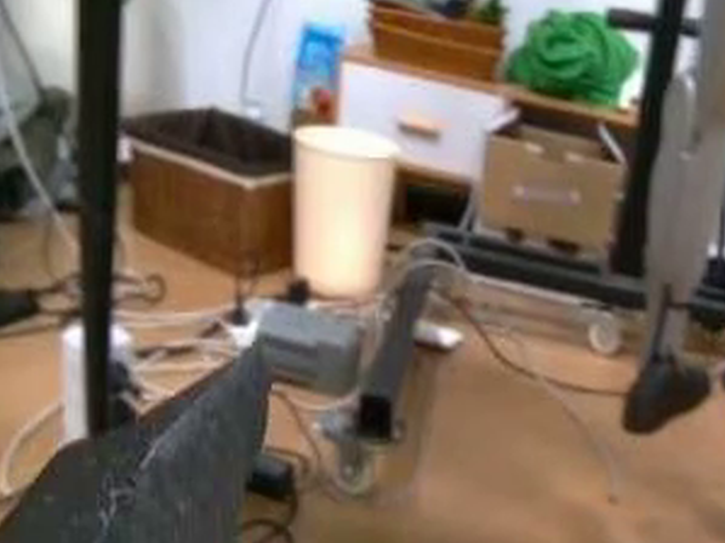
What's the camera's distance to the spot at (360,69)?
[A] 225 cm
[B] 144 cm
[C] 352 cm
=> [A] 225 cm
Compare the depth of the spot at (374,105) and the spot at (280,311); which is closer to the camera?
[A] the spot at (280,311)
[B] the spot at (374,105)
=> [A] the spot at (280,311)
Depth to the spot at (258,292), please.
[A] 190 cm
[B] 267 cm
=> [A] 190 cm
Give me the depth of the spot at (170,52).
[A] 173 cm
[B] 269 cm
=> [B] 269 cm
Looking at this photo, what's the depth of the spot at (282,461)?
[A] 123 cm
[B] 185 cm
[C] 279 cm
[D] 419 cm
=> [A] 123 cm
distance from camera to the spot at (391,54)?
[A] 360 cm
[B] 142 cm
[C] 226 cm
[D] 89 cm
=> [C] 226 cm
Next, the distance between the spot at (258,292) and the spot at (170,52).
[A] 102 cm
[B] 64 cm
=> [A] 102 cm
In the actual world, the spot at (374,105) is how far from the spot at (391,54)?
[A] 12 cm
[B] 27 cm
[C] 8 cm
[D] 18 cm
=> [A] 12 cm
